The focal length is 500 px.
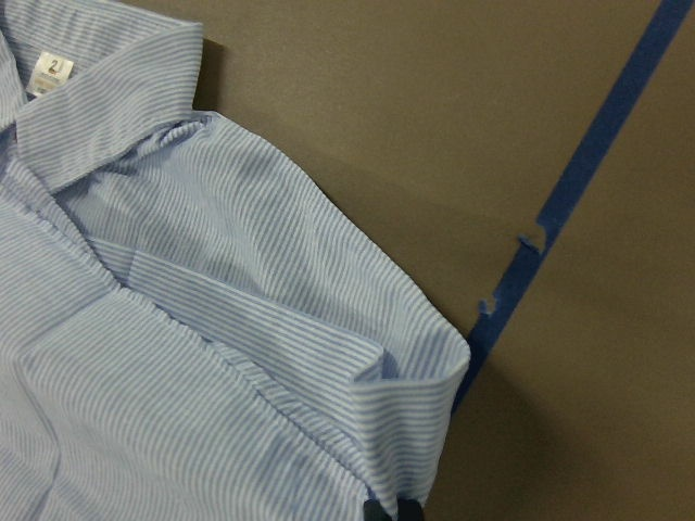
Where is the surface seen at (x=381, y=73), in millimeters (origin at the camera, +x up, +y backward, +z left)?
(80, -215, -14)

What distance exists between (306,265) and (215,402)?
62mm

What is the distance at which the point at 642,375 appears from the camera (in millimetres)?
175

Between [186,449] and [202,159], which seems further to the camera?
[202,159]

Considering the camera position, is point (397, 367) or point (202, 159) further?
point (202, 159)

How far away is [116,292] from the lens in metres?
0.216

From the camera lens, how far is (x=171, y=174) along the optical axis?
8.93 inches

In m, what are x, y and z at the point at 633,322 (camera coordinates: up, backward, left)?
(-0.023, -0.177, -0.101)

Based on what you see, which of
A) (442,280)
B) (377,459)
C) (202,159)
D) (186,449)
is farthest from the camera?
(202,159)

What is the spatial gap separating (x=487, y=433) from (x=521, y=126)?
11.9cm

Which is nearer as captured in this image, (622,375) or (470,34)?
(622,375)

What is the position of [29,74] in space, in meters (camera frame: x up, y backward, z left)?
(0.096, -0.259, 0.165)

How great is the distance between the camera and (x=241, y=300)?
200 mm

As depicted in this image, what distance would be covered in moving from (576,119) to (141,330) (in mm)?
188

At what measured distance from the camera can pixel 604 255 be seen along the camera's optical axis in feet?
0.599

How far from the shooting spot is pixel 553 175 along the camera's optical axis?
190 millimetres

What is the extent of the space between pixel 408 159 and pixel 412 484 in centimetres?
12.3

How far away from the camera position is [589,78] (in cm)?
19.0

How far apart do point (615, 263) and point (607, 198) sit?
0.079ft

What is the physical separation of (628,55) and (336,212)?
0.125 meters

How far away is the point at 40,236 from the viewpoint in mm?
230

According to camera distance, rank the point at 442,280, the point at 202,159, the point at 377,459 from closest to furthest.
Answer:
the point at 377,459, the point at 442,280, the point at 202,159

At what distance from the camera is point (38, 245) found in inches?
8.93
